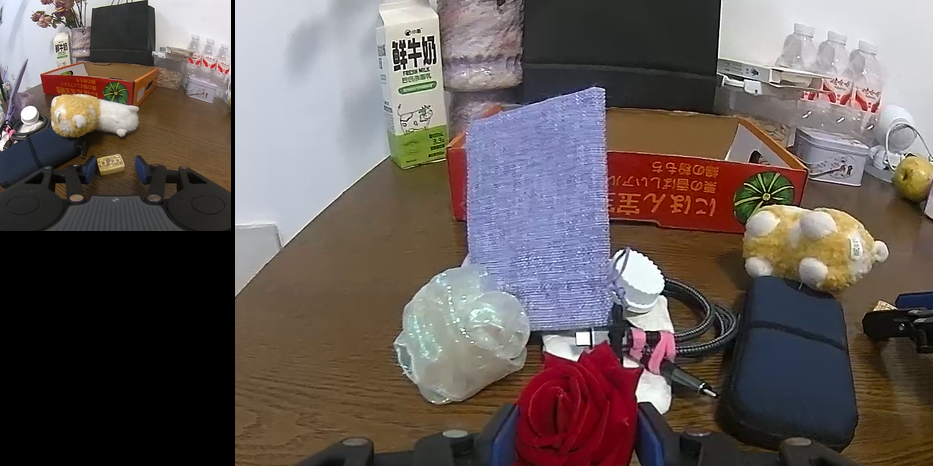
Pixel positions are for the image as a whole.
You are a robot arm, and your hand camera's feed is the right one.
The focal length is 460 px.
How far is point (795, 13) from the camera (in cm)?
55.6
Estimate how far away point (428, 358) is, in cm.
21.0
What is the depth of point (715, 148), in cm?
57.3
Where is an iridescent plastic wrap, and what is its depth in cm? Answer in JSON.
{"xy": [458, 334], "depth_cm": 20.5}
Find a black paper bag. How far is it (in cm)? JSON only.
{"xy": [624, 14], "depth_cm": 49.7}
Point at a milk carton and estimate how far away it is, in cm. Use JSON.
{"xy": [413, 88], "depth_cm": 50.8}
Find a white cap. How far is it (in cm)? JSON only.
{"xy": [637, 282], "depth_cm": 27.0}
